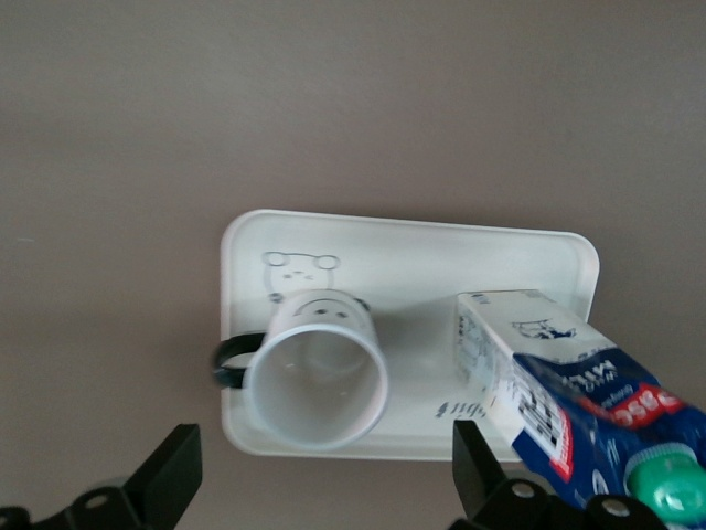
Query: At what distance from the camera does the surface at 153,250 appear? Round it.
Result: 34cm.
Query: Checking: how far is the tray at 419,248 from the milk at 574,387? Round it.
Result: 16cm.
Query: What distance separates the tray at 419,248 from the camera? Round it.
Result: 35cm.
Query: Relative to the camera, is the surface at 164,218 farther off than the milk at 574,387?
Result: Yes.
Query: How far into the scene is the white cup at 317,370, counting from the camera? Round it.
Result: 37cm.
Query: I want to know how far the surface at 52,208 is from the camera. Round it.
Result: 32cm.
